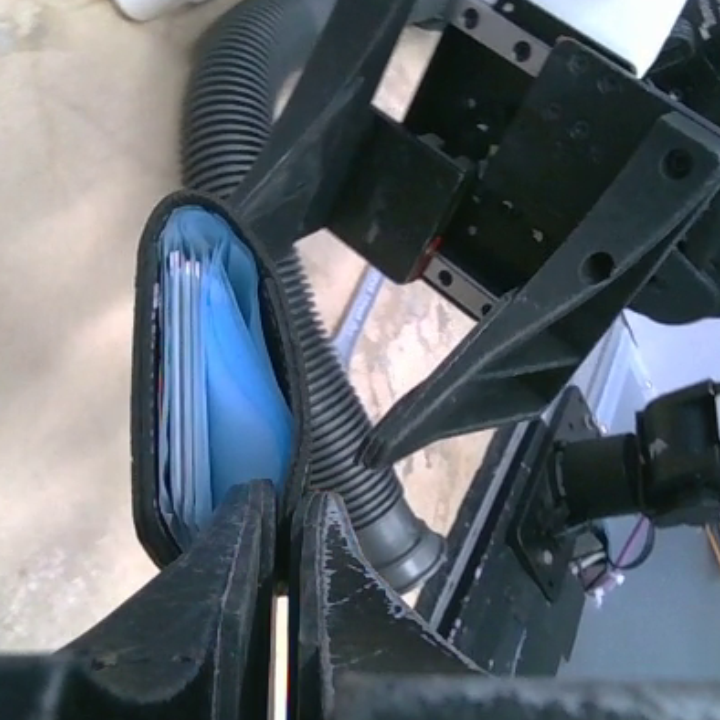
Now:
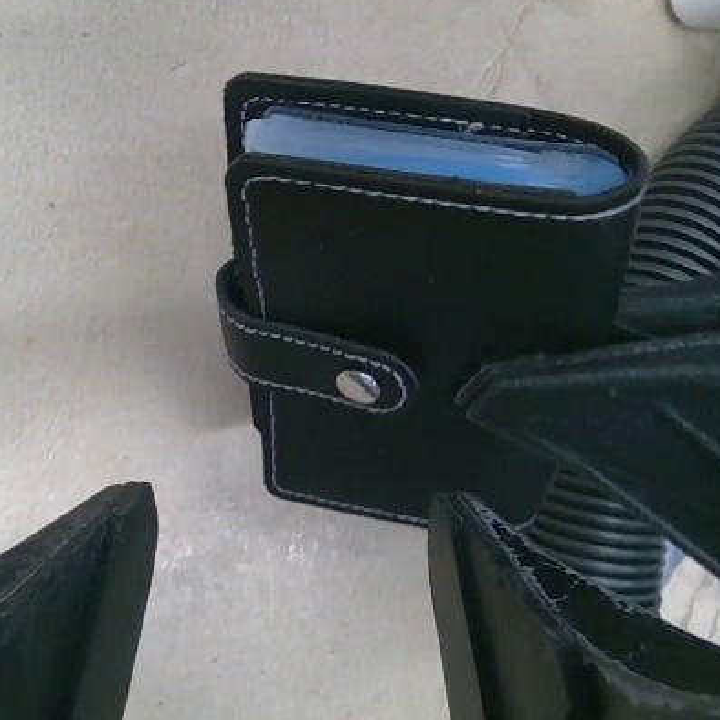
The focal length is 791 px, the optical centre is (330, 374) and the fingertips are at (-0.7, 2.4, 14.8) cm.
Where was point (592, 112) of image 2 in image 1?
[124, 110]
